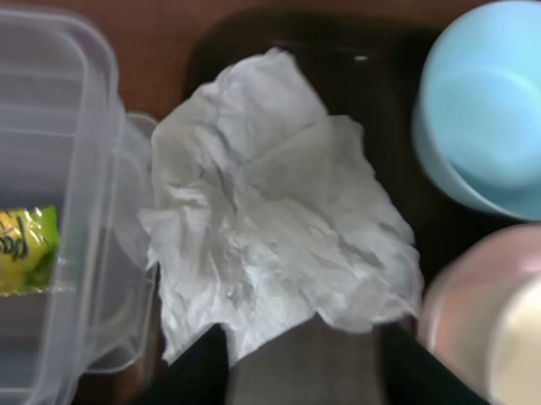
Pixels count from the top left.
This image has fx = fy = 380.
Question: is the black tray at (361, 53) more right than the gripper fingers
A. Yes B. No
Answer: A

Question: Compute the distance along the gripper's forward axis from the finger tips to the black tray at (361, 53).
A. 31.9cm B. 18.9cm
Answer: B

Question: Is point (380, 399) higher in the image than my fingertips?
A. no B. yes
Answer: A

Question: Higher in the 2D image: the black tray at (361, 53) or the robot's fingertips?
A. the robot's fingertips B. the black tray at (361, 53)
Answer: B

